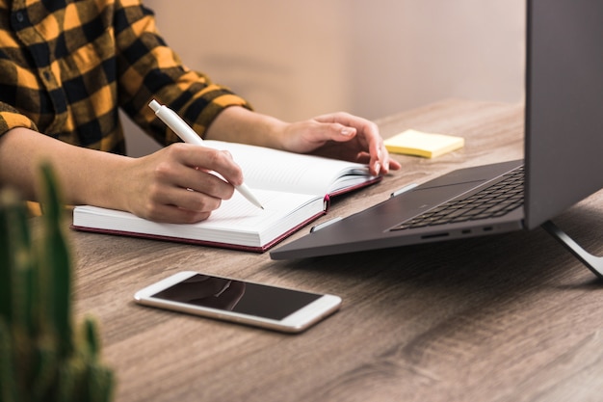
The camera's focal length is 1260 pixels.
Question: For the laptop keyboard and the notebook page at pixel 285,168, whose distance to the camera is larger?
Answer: notebook page

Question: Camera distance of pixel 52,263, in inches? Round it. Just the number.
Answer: 25

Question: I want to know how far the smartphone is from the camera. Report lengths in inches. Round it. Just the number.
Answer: 34

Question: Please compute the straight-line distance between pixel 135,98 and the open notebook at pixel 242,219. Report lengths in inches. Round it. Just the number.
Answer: 18

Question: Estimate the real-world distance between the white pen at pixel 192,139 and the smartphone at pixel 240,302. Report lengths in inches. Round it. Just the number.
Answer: 8

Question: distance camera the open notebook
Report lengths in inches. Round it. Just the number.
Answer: 40

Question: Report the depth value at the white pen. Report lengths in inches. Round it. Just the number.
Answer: 41

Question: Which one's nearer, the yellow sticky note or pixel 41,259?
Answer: pixel 41,259

